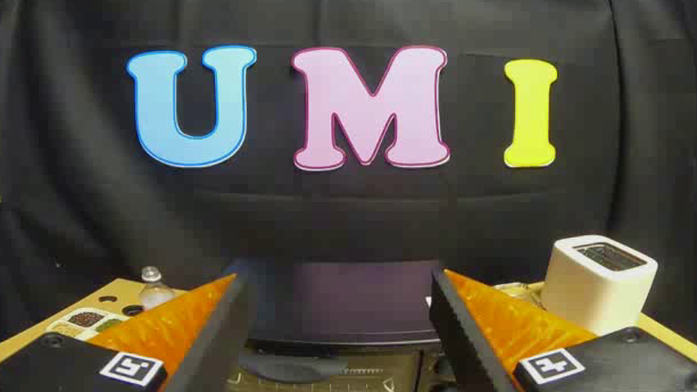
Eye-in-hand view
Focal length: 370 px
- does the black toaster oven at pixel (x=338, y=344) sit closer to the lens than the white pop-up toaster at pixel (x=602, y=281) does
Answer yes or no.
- Yes.
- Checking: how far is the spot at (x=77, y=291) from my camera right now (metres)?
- About 0.778 m.
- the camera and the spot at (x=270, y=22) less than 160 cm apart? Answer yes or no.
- Yes.
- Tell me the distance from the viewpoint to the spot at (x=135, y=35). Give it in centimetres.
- About 73.0 cm.
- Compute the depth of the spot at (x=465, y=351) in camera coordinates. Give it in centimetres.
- About 10.2 cm.
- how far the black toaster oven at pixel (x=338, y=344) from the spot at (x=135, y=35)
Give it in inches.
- About 34.9 in.
